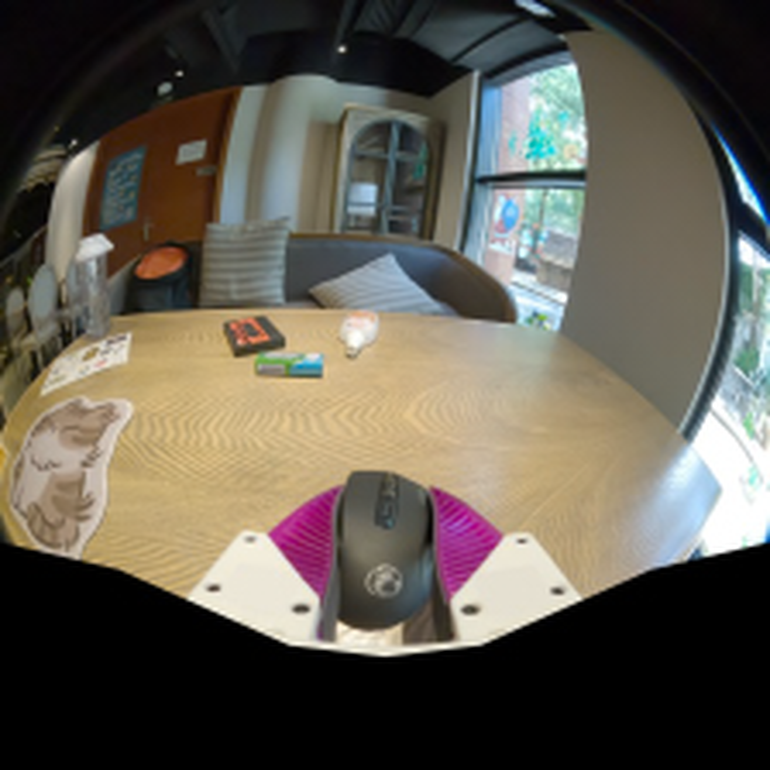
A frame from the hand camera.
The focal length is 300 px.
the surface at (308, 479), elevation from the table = 0 mm.
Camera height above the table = 183 mm.
